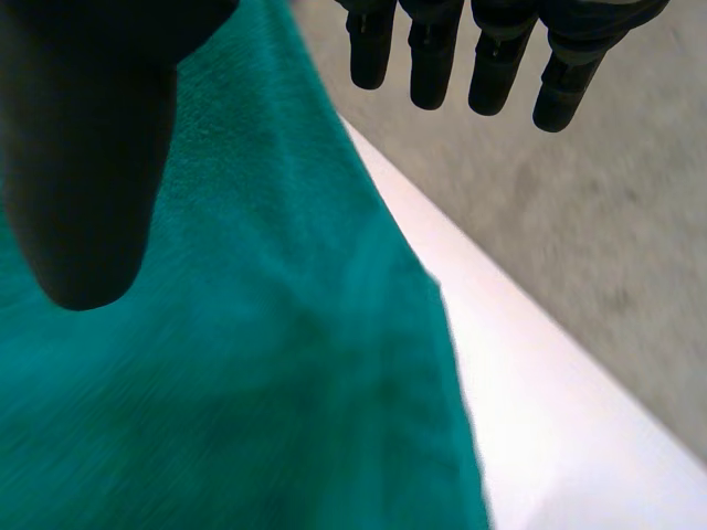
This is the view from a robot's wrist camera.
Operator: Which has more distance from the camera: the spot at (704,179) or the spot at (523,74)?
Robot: spot at (523,74)
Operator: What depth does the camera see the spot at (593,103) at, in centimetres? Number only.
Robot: 51.1
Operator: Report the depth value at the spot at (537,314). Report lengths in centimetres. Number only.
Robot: 53.9
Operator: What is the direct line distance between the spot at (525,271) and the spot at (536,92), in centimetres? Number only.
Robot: 23.1
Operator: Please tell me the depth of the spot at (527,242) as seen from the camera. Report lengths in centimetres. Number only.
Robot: 56.8
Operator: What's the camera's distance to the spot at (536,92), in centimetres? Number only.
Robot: 55.4
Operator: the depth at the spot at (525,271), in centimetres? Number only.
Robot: 57.2
